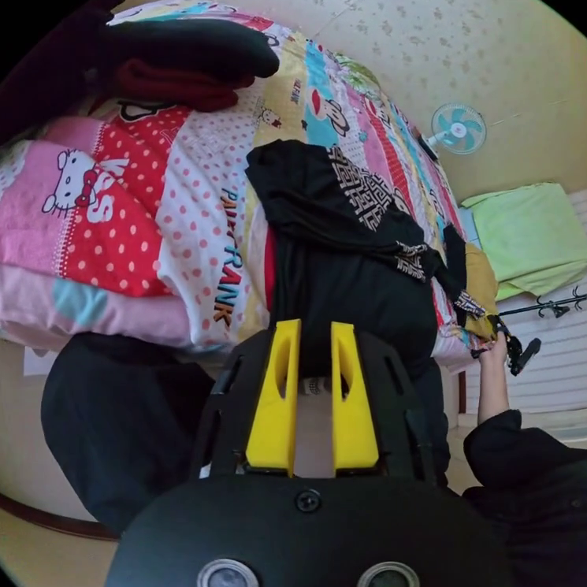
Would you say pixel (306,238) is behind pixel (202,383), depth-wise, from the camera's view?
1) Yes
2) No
1

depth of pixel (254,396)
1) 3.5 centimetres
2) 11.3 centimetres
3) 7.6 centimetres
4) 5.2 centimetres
3

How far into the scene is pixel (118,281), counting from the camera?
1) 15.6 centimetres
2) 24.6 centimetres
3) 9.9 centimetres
1

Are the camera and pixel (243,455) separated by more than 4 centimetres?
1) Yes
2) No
1

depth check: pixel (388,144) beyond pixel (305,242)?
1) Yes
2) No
1

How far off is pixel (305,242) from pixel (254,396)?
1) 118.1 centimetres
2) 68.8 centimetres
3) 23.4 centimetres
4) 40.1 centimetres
3

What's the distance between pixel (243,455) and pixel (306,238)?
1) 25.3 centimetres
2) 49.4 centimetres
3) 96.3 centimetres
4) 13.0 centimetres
1

